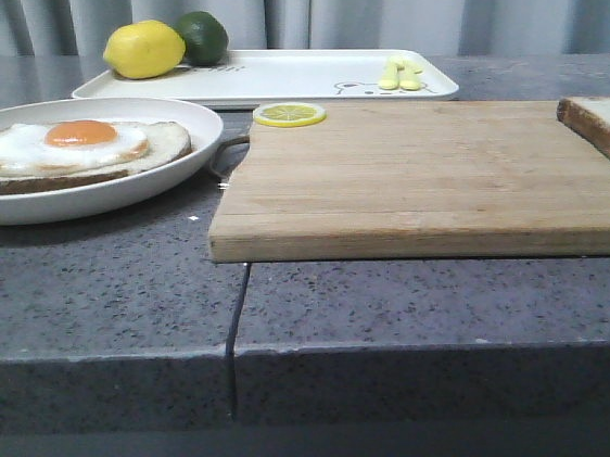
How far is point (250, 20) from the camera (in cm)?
76.5
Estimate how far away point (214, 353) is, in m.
0.204
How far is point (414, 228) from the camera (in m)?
0.257
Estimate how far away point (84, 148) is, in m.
0.334
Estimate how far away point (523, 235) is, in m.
0.259
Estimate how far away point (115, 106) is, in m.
0.436
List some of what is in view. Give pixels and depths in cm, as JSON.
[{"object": "white round plate", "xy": [96, 198], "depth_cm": 27.6}, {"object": "fried egg", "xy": [72, 142], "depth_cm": 33.3}, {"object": "lemon slice", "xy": [310, 114], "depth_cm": 41.4}, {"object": "green lime", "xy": [207, 39], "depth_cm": 65.7}, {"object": "yellow lemon", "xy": [140, 49], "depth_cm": 58.9}]
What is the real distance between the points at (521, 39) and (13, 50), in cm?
76.6
